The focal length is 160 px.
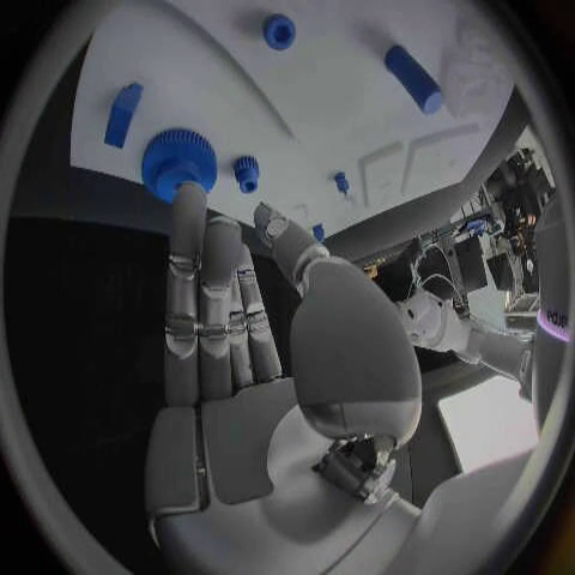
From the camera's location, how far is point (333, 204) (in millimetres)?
224

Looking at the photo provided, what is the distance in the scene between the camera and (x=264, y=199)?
176 mm

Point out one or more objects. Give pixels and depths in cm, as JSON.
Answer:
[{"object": "blue gear", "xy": [180, 162], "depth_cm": 8.7}]

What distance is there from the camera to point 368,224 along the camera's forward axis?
338mm

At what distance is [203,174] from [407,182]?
0.929 feet

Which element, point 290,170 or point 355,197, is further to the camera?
point 355,197

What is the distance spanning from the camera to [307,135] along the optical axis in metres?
0.110

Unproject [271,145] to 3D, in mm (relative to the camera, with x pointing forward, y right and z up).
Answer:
(113, -9, 93)

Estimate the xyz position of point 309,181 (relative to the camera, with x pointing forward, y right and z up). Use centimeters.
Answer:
(16.7, 3.1, 9.6)

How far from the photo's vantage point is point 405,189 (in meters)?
0.211

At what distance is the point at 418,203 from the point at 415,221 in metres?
0.136

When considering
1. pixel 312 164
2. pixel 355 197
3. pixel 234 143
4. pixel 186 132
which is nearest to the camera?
pixel 186 132

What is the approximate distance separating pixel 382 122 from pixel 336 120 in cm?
5.0

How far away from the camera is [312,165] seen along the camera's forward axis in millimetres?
145

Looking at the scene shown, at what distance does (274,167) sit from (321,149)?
0.046 m

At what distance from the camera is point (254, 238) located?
266 millimetres

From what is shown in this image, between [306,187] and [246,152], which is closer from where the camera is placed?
[246,152]

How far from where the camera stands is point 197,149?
0.088 metres
